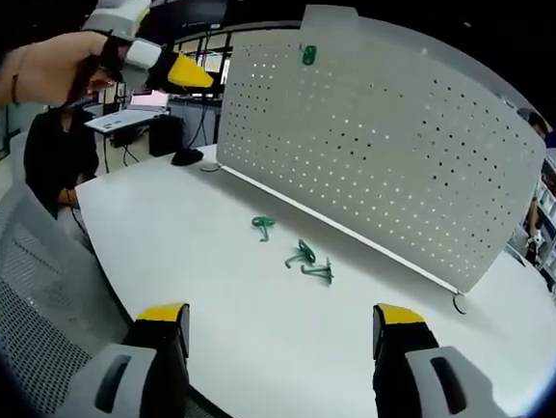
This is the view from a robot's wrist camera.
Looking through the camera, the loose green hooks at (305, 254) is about 31.5 cm away.
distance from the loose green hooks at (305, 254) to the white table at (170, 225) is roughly 23.2 cm
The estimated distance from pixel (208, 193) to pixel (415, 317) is 41.9 cm.
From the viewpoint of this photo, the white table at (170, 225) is 31.1 cm away.
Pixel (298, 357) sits 17.7 cm from the camera.
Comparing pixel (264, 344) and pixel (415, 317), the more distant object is pixel (264, 344).
